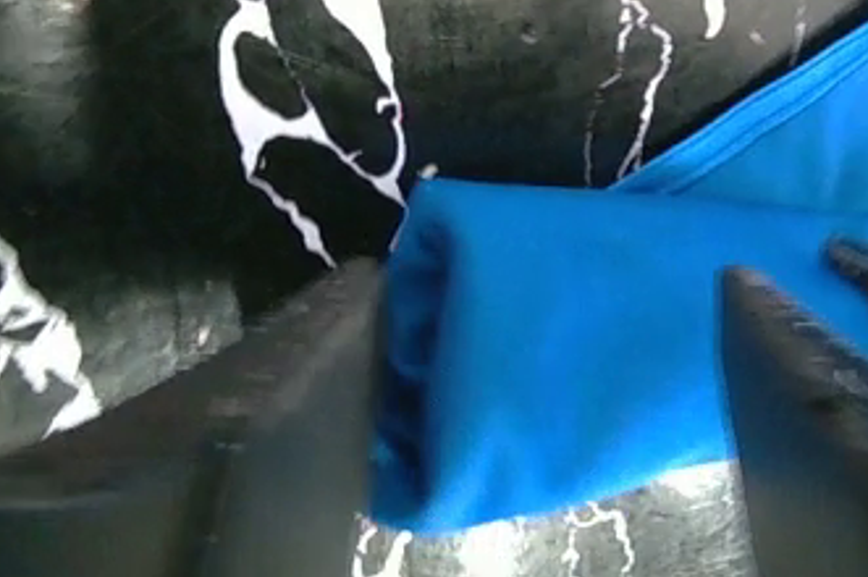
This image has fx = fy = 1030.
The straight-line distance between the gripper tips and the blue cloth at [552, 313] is 0.8cm.
